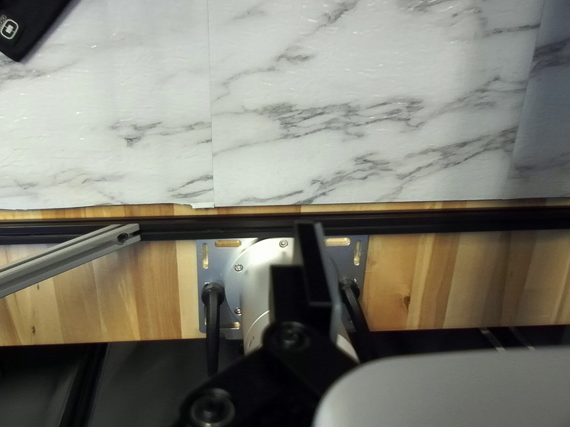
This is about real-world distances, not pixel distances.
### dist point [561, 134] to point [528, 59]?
Somewhere around 8.9 cm.

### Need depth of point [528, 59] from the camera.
It's roughly 52.2 cm from the lens.

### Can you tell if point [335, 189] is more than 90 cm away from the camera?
no

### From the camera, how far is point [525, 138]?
55.4 cm from the camera.

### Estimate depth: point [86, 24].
Roughly 45.6 cm from the viewpoint.

